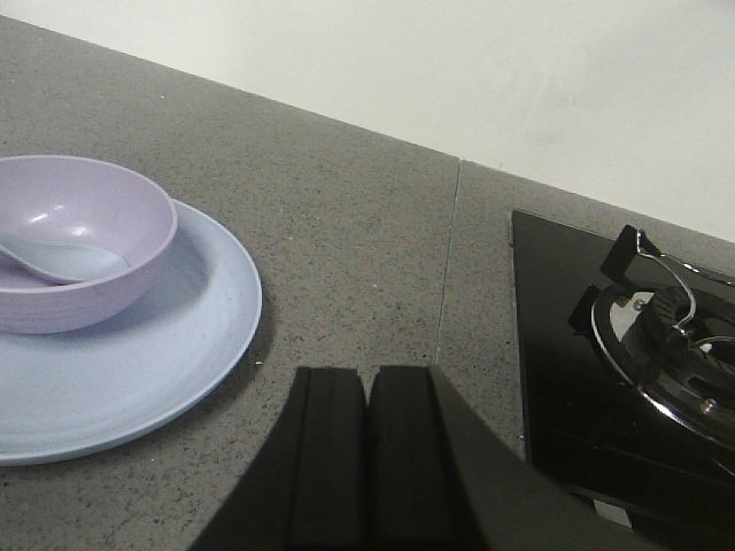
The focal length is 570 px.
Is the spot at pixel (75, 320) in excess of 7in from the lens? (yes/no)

yes

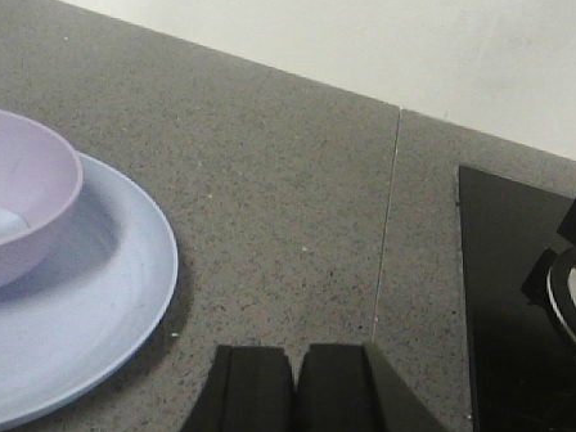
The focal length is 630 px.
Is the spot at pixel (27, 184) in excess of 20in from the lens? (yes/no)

no

